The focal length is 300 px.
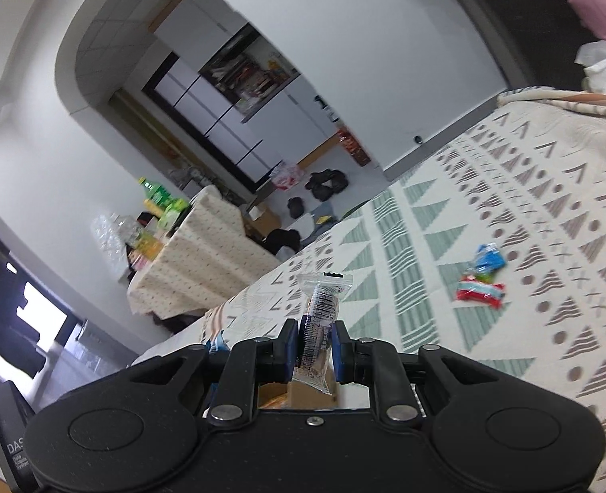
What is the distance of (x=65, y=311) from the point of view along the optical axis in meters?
2.233

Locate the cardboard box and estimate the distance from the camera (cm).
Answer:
(303,393), 32.3 cm

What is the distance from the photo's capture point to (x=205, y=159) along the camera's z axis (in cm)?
327.4

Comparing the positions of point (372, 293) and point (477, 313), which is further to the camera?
point (372, 293)

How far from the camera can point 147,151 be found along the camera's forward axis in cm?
288.9

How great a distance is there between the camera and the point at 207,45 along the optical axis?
2190mm

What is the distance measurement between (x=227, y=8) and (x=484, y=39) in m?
2.117

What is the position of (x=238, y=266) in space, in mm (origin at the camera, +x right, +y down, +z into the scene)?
(-225, 67, 1026)

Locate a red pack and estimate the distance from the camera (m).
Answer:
(481, 291), 0.310 m

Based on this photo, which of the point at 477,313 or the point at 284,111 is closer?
the point at 477,313

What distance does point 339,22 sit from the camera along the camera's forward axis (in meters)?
1.104

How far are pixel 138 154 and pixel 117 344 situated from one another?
1.363m

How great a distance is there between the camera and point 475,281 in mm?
332

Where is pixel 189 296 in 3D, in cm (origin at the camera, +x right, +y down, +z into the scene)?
(-39.1, 16.8, 96.9)

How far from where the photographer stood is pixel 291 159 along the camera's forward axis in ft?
9.270

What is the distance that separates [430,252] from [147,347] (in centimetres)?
177.7

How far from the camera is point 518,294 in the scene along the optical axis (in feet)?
0.918

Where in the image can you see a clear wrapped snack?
(321,311)

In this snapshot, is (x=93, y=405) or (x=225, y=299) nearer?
(x=93, y=405)

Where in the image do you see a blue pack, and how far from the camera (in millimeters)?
(489, 258), 328 millimeters

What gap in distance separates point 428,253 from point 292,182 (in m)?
2.278
